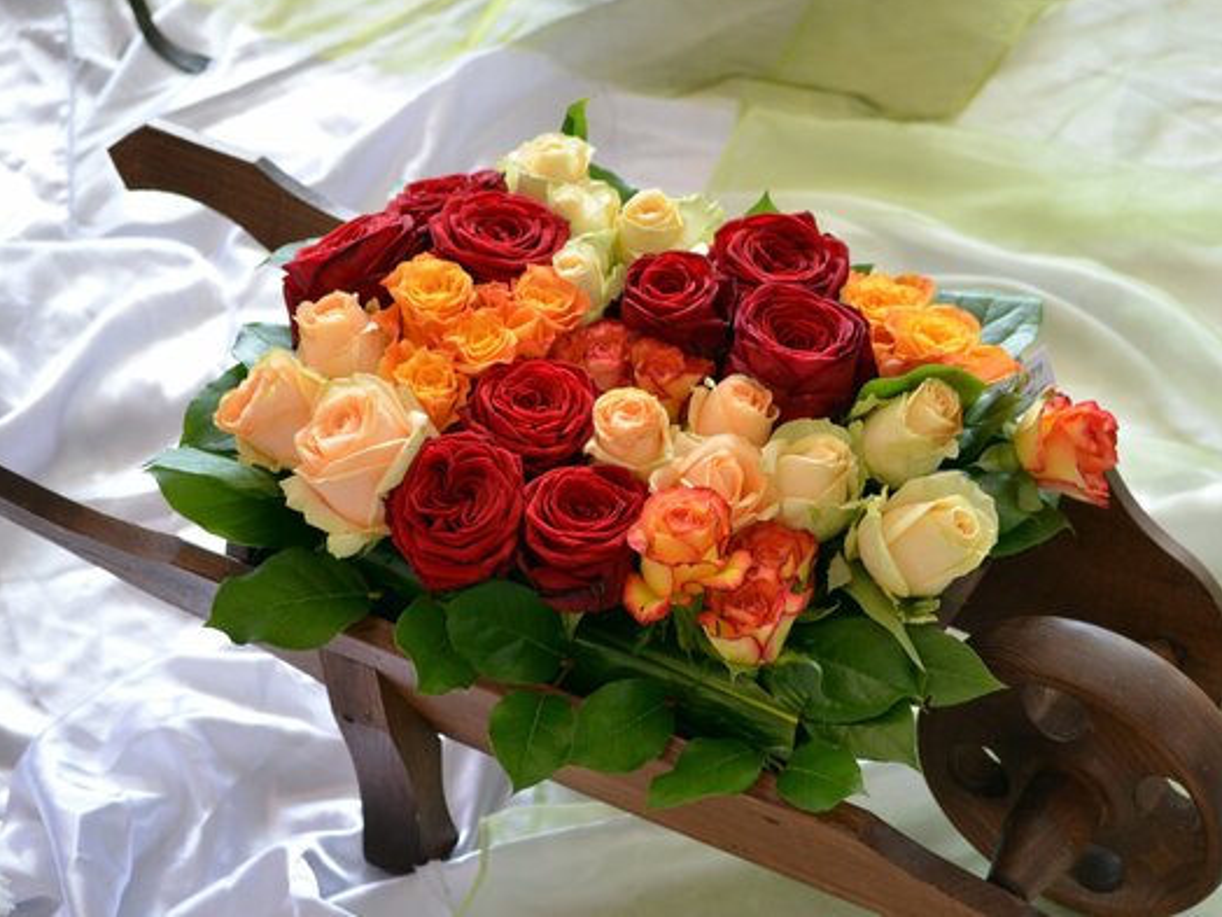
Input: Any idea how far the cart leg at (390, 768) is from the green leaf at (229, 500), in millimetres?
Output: ~175 mm.
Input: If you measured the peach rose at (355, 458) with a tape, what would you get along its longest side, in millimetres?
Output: ~66 mm.
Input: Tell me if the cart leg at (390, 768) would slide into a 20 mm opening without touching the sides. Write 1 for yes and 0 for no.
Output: 0
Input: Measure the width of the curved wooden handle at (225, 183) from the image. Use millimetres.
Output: ~30 mm.
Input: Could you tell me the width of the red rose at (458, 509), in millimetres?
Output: ~60 mm.
